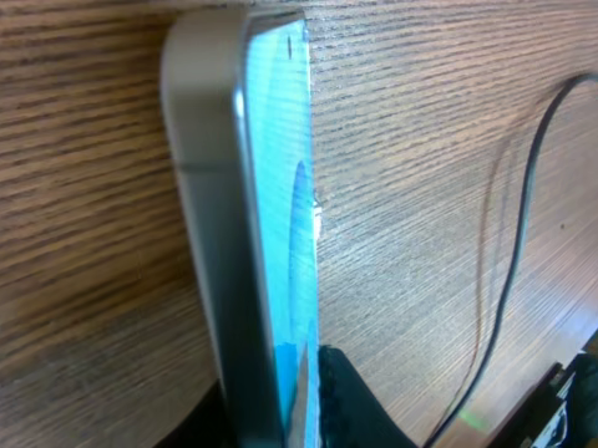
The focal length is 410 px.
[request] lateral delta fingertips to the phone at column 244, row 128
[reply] Left by 0.006 metres
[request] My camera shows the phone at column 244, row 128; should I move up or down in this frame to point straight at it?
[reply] Up
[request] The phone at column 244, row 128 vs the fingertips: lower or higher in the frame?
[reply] Higher
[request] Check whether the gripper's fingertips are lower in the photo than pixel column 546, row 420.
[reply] No
